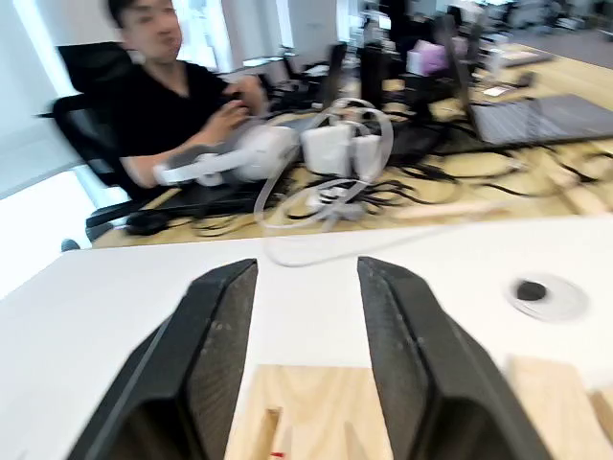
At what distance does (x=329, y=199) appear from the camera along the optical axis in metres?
0.446

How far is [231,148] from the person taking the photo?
0.566m

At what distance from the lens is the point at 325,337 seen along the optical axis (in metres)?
0.271

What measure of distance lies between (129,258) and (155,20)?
29.20 inches

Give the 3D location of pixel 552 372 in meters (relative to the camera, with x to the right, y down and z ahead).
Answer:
(0.160, 0.082, 0.188)

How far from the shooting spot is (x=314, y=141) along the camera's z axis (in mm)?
520

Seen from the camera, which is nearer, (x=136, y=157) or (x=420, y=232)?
(x=420, y=232)

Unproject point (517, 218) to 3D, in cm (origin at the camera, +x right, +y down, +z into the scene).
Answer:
(25.9, -3.5, 35.7)

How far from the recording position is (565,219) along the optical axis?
1.072 ft

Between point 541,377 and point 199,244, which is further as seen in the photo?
point 199,244

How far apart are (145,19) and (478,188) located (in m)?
0.966

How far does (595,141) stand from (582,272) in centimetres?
36.1

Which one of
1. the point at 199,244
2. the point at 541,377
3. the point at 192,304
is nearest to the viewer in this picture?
the point at 192,304

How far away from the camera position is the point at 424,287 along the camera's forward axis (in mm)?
71

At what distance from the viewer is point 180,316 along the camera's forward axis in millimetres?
64

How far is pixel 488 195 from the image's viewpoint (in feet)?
1.355

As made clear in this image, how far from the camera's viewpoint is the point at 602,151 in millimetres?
441

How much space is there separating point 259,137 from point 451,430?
1.891ft

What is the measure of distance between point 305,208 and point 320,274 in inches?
7.02

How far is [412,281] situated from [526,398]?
173 mm

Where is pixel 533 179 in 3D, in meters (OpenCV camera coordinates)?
(0.327, -0.096, 0.419)

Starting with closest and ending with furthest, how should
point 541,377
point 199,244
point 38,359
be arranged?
1. point 541,377
2. point 38,359
3. point 199,244

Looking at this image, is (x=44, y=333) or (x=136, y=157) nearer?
(x=44, y=333)
